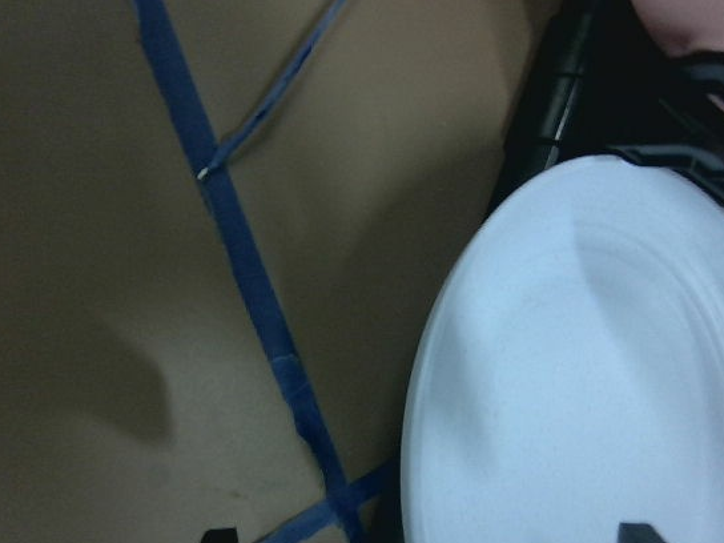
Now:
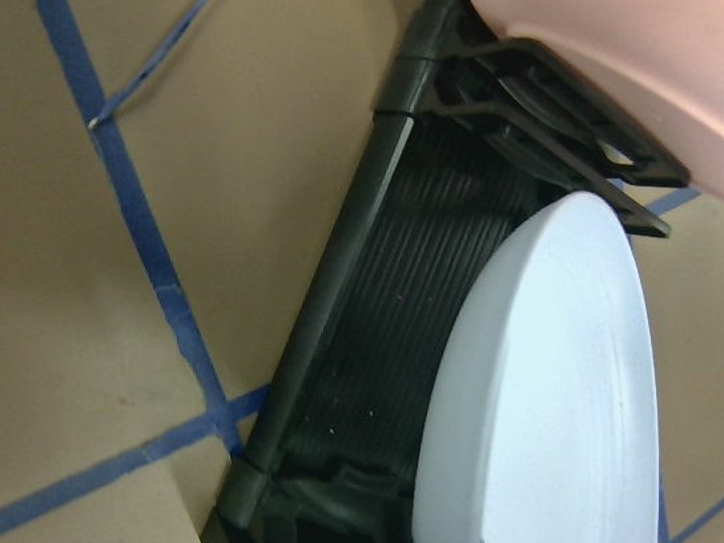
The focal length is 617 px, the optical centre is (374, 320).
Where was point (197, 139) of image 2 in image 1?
[316, 184]
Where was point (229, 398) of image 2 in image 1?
[350, 480]
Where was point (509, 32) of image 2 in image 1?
[695, 44]
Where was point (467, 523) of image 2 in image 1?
moved
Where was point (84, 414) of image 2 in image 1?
[192, 512]
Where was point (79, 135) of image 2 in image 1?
[187, 187]
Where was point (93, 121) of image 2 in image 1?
[203, 172]
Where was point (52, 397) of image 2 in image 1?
[157, 495]
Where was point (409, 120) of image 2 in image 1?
[554, 149]
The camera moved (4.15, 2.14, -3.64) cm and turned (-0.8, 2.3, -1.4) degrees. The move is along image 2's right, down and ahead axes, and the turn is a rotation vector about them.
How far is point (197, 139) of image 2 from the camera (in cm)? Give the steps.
Match in image 1: (316, 184)
Lens distortion: small
Corrected for the turn = (316, 184) rotated by (0.8, -2.3, 1.4) degrees = (294, 173)
Shift in x = 294 - 197 = 97 px
Pixels from centre = 294 - 374 = -80 px
Depth = (focal length * move right - pixels from centre * move ahead) / shift = (617 * 4.15 - (-80) * (-3.64)) / 97 = (2560.55 - 291.2) / 97 = 2269.35 / 97 = 23.4 cm
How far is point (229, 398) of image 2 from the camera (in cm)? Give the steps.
Match in image 1: (350, 480)
Lens distortion: small
Corrected for the turn = (350, 480) rotated by (0.8, -2.3, 1.4) degrees = (321, 470)
Shift in x = 321 - 229 = 92 px
Pixels from centre = 321 - 374 = -53 px
Depth = (focal length * move right - pixels from centre * move ahead) / shift = (617 * 4.15 - (-53) * (-3.64)) / 92 = (2560.55 - 192.92) / 92 = 2367.63 / 92 = 25.7 cm
